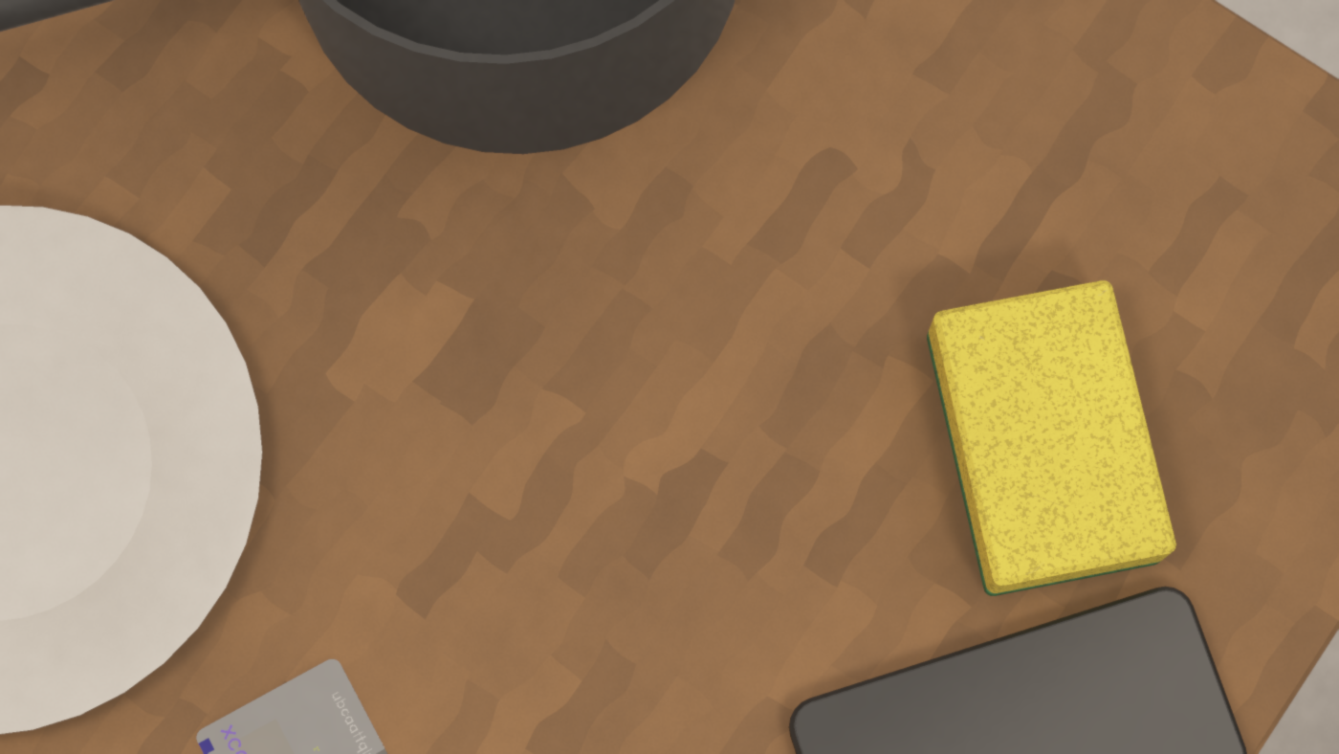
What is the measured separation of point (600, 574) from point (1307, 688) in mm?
958

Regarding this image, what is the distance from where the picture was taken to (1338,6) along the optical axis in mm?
1766

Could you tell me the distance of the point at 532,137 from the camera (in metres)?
0.839

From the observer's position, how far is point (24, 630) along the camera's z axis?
810 mm

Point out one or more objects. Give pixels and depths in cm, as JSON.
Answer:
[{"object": "sponge", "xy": [1049, 438], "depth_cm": 80.4}]

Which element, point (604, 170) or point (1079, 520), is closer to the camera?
point (1079, 520)

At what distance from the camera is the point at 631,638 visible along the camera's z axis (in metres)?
0.815

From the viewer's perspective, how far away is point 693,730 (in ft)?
2.650

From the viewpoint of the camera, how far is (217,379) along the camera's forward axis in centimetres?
82.3

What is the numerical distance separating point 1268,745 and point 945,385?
91.3 cm

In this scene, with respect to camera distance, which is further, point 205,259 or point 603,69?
point 205,259

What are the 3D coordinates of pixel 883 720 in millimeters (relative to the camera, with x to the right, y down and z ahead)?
(71, 115, 800)

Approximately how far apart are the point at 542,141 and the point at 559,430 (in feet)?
0.336

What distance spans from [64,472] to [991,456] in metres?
0.317

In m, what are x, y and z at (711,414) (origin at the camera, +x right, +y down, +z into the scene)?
(0.014, 0.013, 0.834)

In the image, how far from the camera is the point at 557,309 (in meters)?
0.843

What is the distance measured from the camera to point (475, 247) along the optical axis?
0.848 metres
